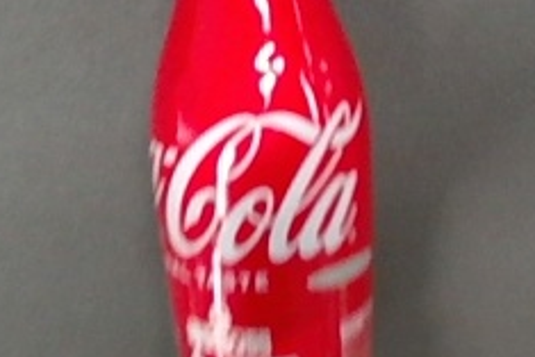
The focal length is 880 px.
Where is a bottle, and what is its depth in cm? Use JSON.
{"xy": [258, 114], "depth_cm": 18.4}
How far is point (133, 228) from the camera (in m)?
0.240
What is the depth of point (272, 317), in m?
0.196
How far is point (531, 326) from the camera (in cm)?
25.7
